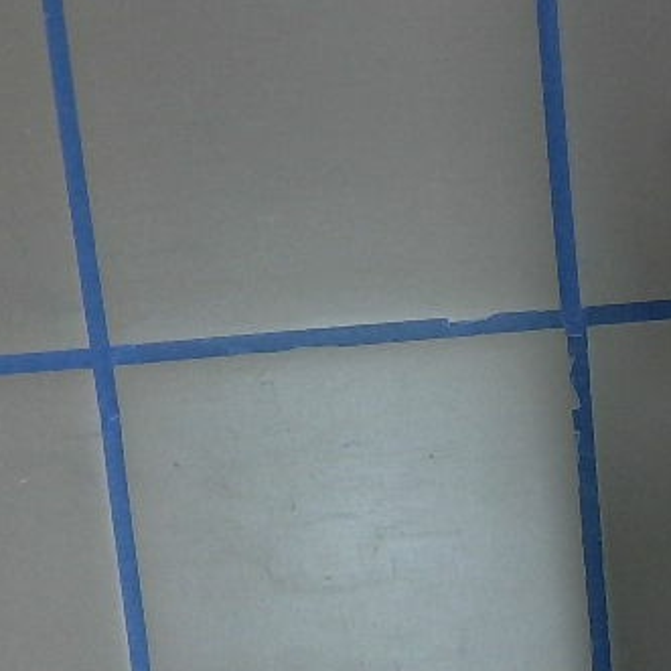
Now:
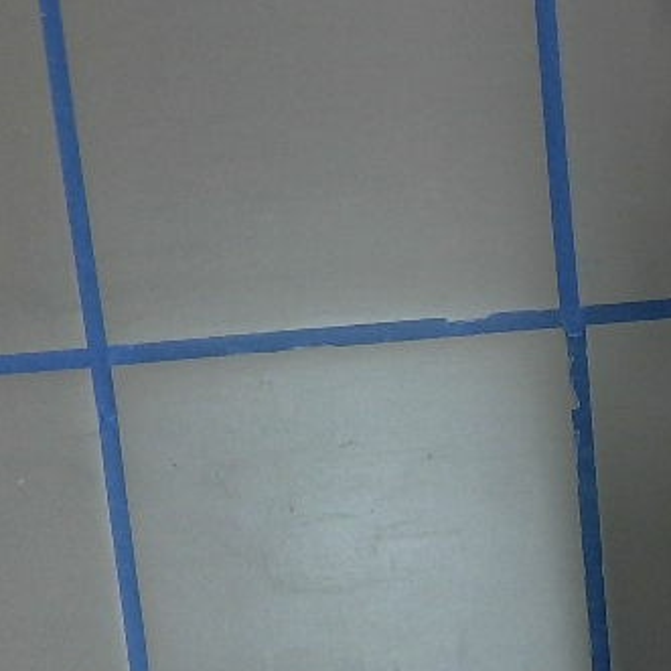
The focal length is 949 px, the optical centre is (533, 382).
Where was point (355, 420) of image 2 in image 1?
[357, 420]
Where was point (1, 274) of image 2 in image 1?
[3, 274]
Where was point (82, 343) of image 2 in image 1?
[84, 343]
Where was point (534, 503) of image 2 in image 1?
[535, 503]
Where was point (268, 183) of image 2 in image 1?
[270, 184]
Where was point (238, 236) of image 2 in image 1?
[240, 236]
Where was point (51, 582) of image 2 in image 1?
[53, 582]
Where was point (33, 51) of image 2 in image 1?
[36, 52]
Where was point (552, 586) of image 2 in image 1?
[553, 586]
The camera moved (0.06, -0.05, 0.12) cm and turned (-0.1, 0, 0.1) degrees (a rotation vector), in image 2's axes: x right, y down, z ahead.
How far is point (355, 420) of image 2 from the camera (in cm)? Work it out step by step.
In image 1: (357, 420)
Lens distortion: small
Corrected for the turn = (357, 420) rotated by (0.1, 0, -0.1) degrees = (357, 419)
Shift in x = 357 - 355 = 2 px, too small to triangulate
Estimated depth ≈ 47.5 cm
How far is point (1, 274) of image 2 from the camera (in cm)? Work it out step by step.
In image 1: (3, 274)
Lens distortion: small
Corrected for the turn = (3, 274) rotated by (0.1, 0, -0.1) degrees = (3, 273)
Shift in x = 3 - 1 = 2 px, too small to triangulate
Estimated depth ≈ 46.5 cm
